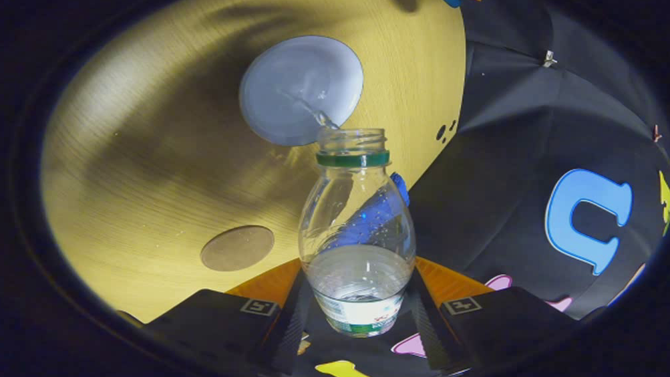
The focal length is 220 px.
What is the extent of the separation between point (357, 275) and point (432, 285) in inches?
1.55

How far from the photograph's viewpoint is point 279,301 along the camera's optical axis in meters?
0.086

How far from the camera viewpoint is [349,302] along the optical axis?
0.323 feet

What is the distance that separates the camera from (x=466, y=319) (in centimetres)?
5.5

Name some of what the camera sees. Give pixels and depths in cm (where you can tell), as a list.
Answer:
- coaster (237, 247)
- bottle (357, 228): 9.4 cm

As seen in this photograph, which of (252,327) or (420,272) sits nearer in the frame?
(252,327)

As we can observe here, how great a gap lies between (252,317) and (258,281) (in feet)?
0.132

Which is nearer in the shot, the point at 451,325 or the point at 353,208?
the point at 451,325

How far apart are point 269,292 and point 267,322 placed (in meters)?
0.030

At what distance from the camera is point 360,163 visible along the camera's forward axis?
0.298 ft

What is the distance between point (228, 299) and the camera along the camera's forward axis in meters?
0.075

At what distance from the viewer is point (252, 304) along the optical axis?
7.5 centimetres

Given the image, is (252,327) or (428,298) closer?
(252,327)

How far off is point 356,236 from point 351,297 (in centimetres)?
3.8

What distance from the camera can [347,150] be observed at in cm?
9.1

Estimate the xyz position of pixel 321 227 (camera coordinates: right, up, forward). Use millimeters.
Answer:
(-6, -20, 98)

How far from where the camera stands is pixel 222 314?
6.4cm

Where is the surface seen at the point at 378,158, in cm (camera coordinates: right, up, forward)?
(1.9, 1.5, 9.2)
